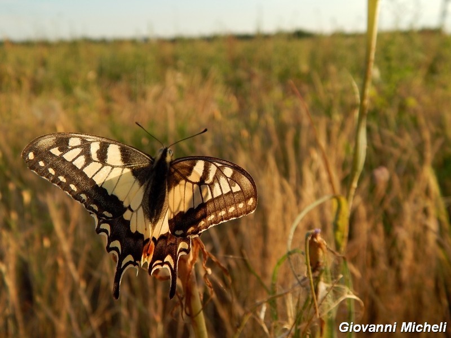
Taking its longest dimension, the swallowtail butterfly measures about three inches.
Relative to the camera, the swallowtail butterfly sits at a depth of eight inches.
